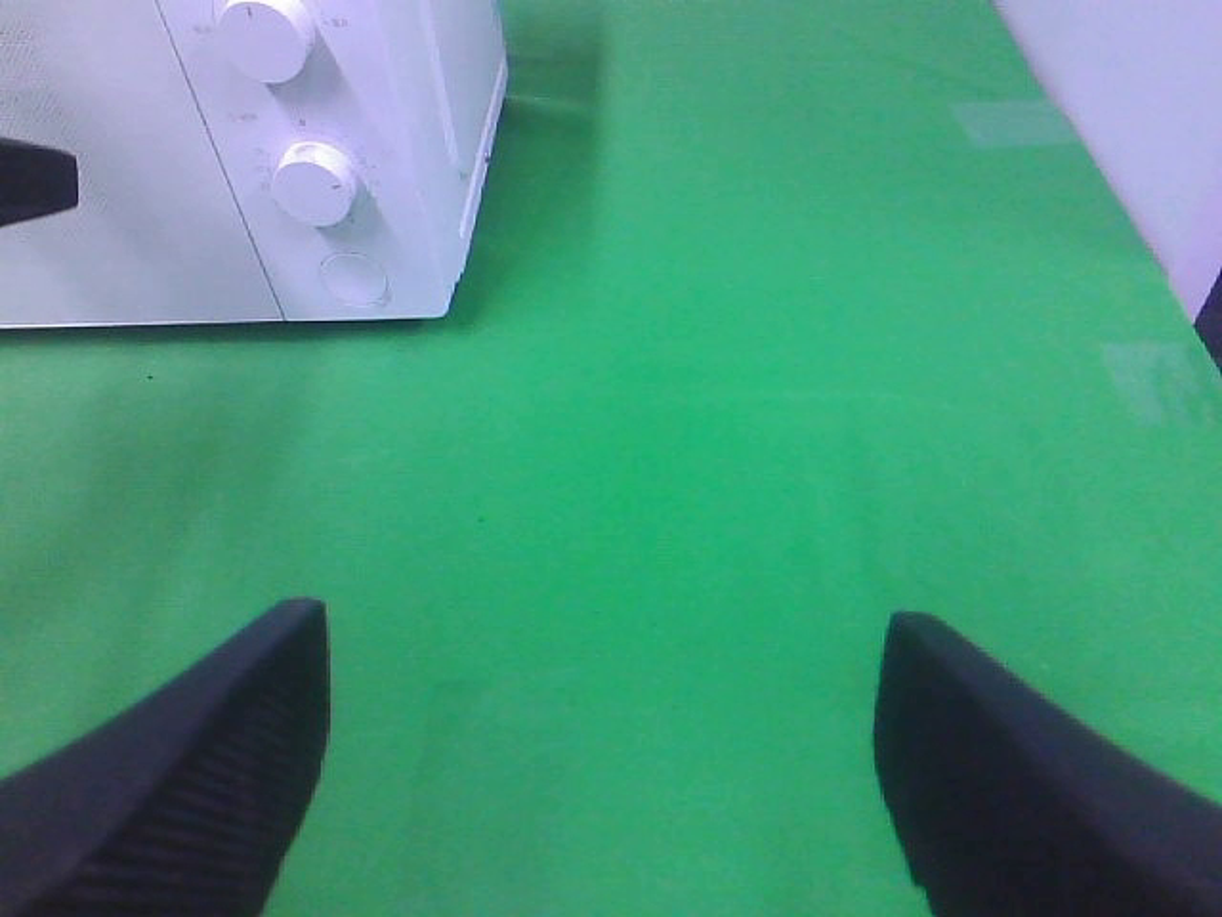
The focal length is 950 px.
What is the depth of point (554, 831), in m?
0.355
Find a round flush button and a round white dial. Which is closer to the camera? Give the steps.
Round flush button: at (354, 277), depth: about 50.6 cm
Round white dial: at (270, 37), depth: about 39.6 cm
Comparison: 39.6 < 50.6
Answer: round white dial
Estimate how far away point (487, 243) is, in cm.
60.4
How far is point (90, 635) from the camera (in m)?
0.425
